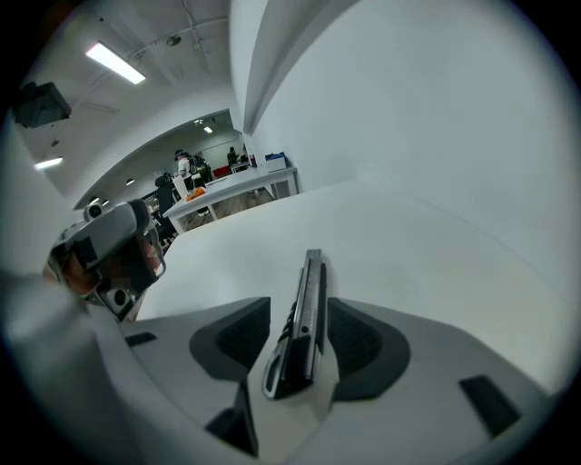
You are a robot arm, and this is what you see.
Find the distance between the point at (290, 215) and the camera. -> 0.307 meters or so.
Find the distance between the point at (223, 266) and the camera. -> 0.211 meters or so.
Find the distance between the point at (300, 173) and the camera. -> 0.867 meters or so.
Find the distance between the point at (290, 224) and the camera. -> 0.276 meters or so.
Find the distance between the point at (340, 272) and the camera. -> 0.159 meters or so.
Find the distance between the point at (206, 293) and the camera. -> 0.170 meters or so.
